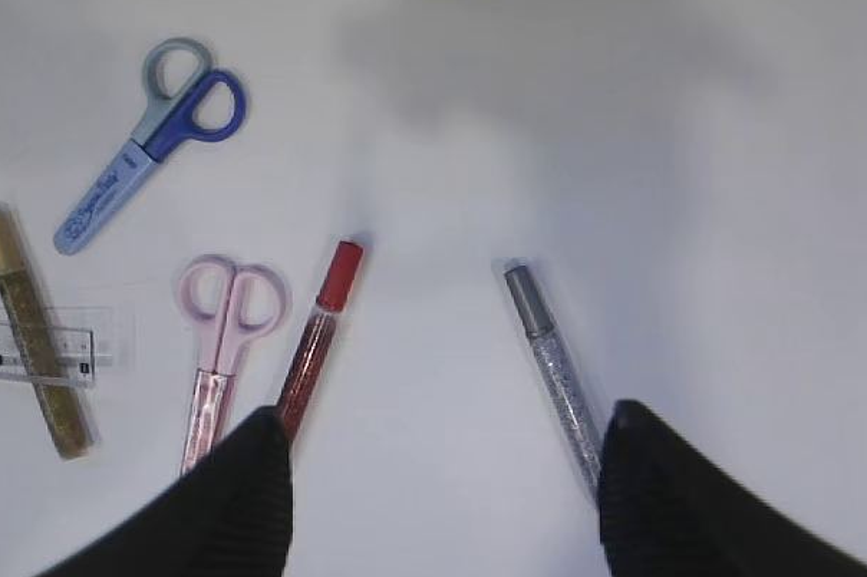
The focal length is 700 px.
**is the scissors near <168, 124> more right than the gripper fingers
Write 1 for yes and 0 for no.**
0

**Advance the TCP 5 inches along its approach direction: would it remain short of the silver glue pen near <557, 373>? Write 1 for yes and 0 for no.**
1

**Estimate the distance from the fingertips to the ruler near <73, 342>. (Unit: inches) No need to be exact.**
12

**The silver glue pen near <557, 373>, left or right of the fingertips, and how much? (Unit: inches) No need to be exact.**
2 to the right

**How far forward must the end effector still travel before its fingertips draw even with the scissors near <168, 124>? (Unit: inches) No need to be exact.**
10

